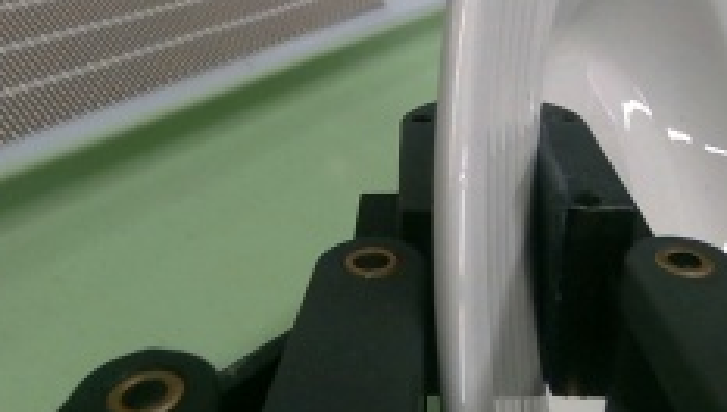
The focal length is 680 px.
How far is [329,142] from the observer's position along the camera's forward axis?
0.708 ft

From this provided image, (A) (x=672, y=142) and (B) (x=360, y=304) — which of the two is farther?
(A) (x=672, y=142)

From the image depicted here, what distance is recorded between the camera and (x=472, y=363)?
0.073 m

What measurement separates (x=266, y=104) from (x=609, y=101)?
101 mm

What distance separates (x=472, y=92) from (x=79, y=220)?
0.378 ft

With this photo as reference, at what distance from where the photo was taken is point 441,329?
2.88 inches

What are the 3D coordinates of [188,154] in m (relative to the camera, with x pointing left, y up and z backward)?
(0.047, 0.014, -0.186)

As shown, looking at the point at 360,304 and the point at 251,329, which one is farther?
the point at 251,329

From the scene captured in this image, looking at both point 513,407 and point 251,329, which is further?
point 251,329

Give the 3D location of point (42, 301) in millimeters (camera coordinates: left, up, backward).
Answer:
(67, -20, -148)

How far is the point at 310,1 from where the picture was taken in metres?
0.256

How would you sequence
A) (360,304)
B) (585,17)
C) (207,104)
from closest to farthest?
(360,304) → (585,17) → (207,104)

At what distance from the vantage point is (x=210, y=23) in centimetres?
22.2

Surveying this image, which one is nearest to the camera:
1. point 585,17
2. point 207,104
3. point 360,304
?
point 360,304

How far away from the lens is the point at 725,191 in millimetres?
190

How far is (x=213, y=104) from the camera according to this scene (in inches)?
7.46

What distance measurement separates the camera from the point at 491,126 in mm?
81

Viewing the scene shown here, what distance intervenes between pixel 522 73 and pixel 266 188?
11.4cm

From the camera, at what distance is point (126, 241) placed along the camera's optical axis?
16.4cm

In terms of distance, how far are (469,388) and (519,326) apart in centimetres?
1.4

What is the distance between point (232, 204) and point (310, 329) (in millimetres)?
122

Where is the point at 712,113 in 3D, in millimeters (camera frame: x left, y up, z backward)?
(-102, 27, -188)
